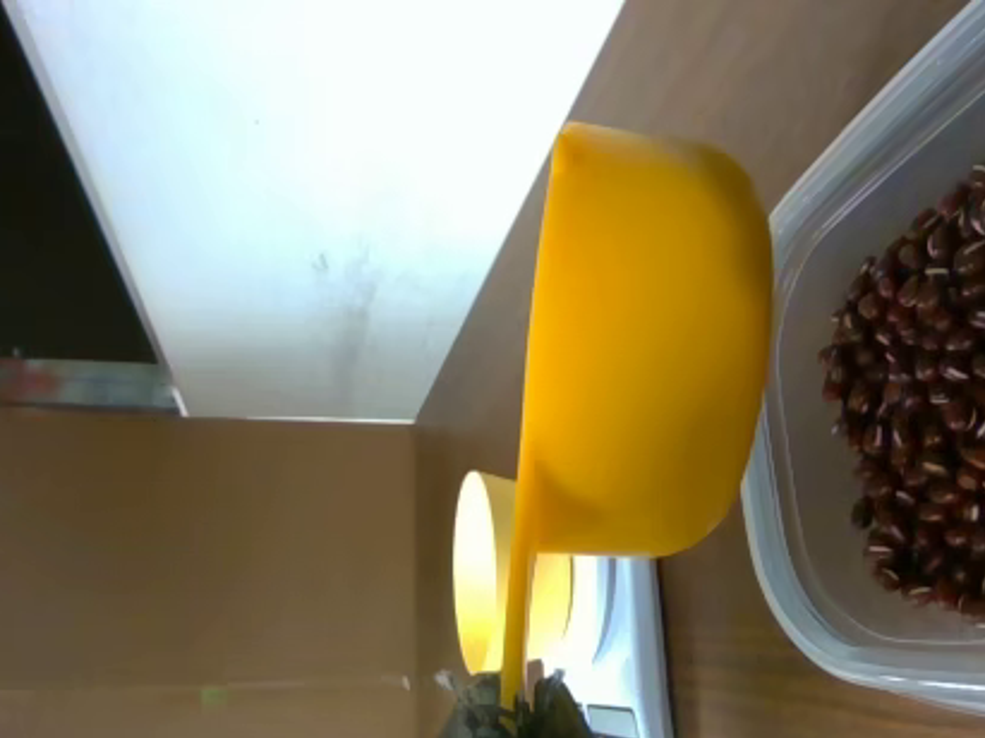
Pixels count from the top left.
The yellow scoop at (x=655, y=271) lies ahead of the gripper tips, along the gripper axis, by 29 millimeters.
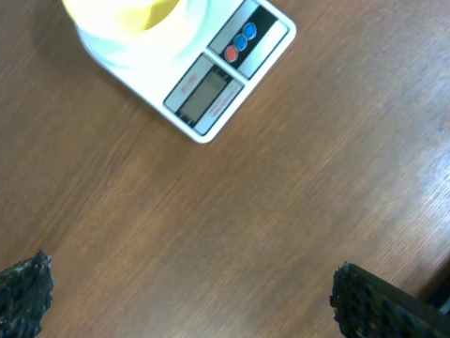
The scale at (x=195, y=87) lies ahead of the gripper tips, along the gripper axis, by 244 millimeters.
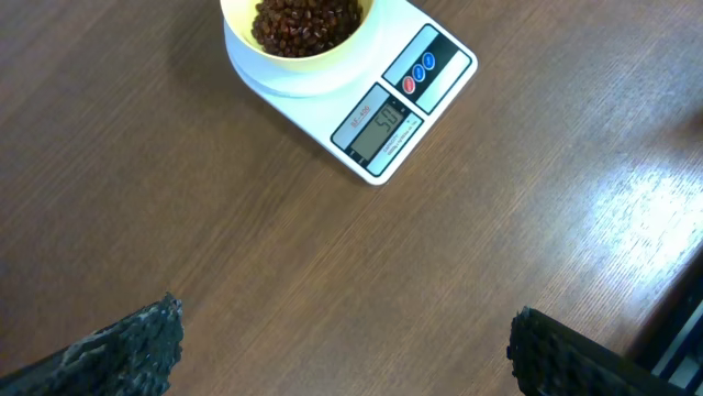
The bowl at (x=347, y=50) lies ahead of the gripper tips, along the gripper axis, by 232 millimeters.
